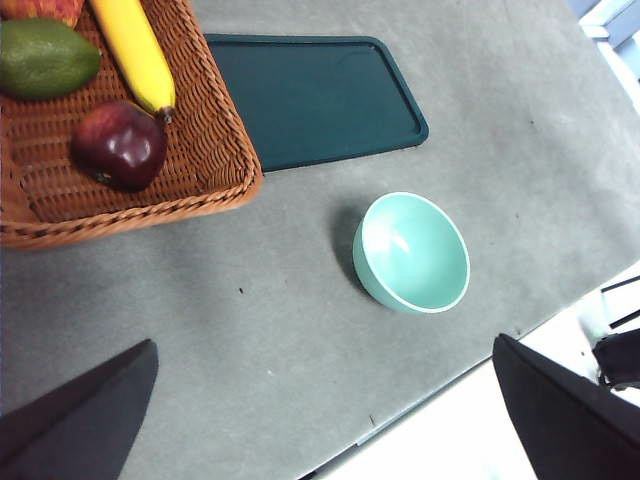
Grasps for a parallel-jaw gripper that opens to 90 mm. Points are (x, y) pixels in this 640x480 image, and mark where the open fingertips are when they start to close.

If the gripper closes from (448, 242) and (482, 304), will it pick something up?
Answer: No

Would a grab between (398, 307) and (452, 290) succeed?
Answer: No

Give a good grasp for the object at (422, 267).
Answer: [[410, 269], [447, 320]]

